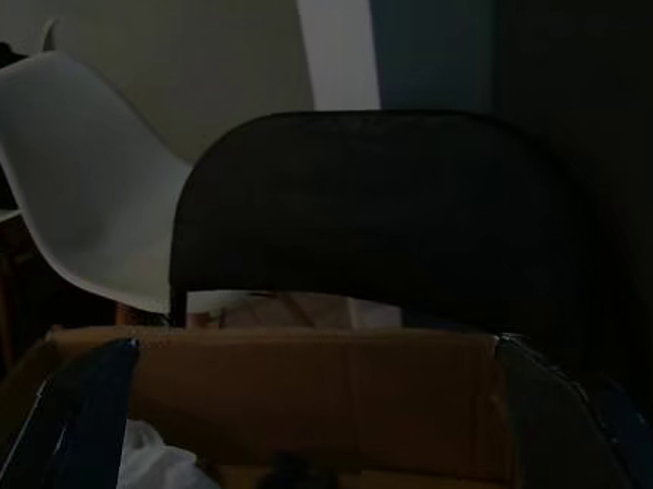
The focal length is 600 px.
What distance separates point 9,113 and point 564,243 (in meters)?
0.968

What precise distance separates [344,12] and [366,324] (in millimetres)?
399

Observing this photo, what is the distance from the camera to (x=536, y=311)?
20.43 inches

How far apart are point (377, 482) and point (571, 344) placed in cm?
21.3

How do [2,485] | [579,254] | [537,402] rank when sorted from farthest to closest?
[579,254]
[537,402]
[2,485]

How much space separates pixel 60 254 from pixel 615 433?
1.098 meters

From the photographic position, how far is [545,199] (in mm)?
516

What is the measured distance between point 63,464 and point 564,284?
1.636 ft

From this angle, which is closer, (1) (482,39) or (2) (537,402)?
(2) (537,402)

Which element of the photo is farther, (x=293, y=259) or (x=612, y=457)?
(x=293, y=259)

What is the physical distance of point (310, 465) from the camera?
0.523 metres

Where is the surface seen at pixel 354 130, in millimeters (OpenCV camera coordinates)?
(26, -109, 584)

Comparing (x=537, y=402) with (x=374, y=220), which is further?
(x=374, y=220)

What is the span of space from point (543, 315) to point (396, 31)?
285 mm

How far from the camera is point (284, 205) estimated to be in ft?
1.983

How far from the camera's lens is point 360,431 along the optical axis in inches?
21.98

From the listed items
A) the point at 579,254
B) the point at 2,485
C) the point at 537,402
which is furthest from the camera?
the point at 579,254

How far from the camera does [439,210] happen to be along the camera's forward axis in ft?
1.793

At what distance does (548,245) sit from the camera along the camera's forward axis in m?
0.514

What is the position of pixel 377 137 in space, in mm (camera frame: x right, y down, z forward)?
(46, -100, 574)

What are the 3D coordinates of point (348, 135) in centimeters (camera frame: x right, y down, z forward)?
(2.0, -10.4, 58.5)

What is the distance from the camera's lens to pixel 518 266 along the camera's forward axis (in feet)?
1.710

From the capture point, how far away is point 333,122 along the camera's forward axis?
594mm
